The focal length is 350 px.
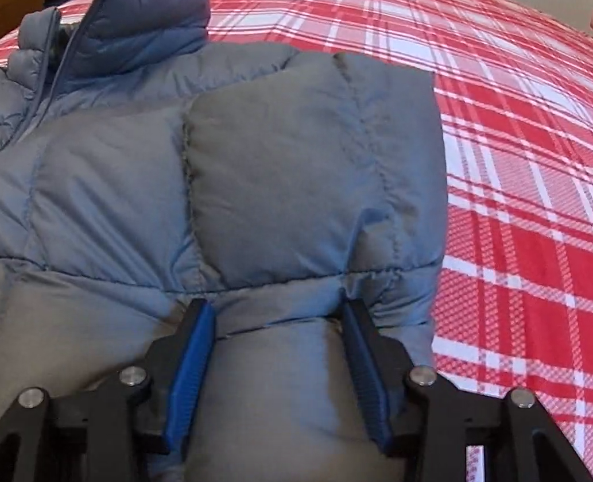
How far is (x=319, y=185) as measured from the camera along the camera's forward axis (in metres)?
0.114

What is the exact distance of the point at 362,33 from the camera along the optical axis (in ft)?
1.027

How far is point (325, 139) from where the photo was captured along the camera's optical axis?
0.397ft

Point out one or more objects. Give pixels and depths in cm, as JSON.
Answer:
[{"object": "red-and-white plaid bed cover", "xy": [539, 150], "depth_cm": 20.8}]

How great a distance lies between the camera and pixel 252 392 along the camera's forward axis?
8.5 cm

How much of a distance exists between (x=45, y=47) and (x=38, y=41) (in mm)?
13

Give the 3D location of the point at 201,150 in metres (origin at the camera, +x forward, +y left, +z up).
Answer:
(0.127, 0.036, 0.034)

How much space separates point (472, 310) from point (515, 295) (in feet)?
0.089

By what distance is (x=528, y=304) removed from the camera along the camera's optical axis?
0.134m

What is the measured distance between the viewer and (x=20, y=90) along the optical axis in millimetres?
198

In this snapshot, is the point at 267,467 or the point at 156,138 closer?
the point at 267,467

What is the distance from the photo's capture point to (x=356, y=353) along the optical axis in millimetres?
90

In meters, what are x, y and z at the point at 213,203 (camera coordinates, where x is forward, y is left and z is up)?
(0.117, 0.028, 0.013)

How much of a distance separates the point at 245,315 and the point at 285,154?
5.5 centimetres

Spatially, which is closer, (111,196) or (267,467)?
(267,467)

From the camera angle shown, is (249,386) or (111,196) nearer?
(249,386)

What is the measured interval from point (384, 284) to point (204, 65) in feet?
0.601

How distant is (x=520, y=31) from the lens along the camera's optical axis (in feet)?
1.481
